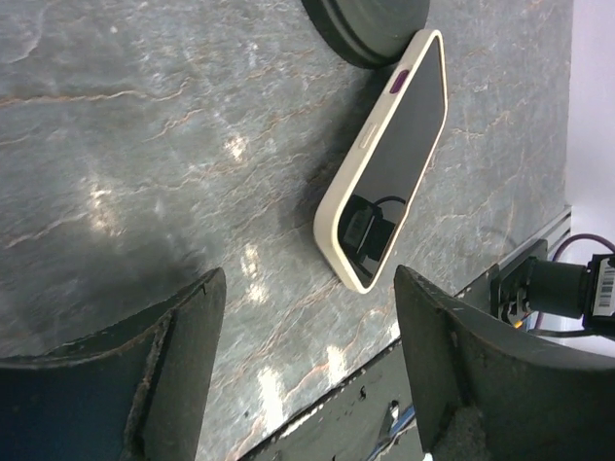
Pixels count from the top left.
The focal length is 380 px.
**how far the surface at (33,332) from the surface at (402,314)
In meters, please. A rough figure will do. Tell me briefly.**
Somewhere around 0.12 metres.

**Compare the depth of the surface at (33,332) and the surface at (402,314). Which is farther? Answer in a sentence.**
It's the surface at (402,314).

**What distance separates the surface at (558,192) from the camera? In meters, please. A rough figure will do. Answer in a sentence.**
I'd say 0.59 metres.

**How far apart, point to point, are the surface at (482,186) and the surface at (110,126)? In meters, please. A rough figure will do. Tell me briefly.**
About 0.33 metres.

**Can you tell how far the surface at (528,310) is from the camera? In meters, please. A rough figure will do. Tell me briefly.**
Somewhere near 0.44 metres.

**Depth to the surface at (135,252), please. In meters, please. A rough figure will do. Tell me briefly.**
Roughly 0.13 metres.

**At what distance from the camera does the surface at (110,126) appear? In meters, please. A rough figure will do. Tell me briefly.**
Looks like 0.13 metres.

